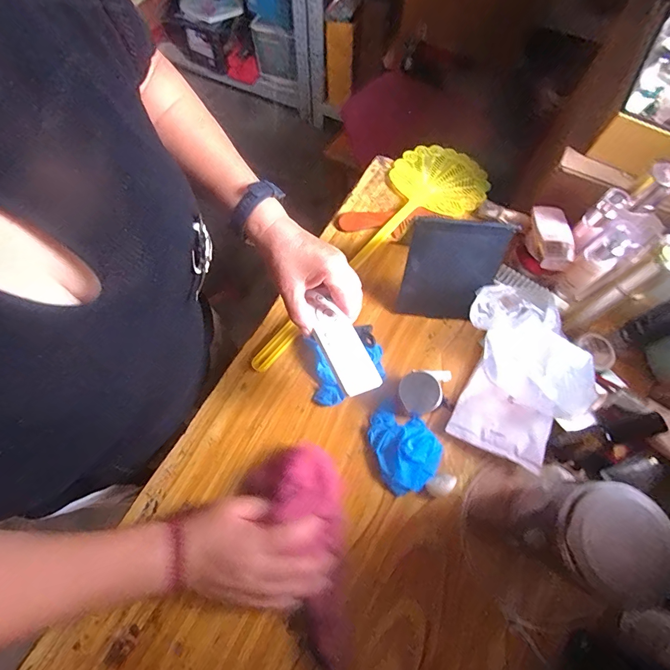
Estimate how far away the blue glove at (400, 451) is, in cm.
44.2
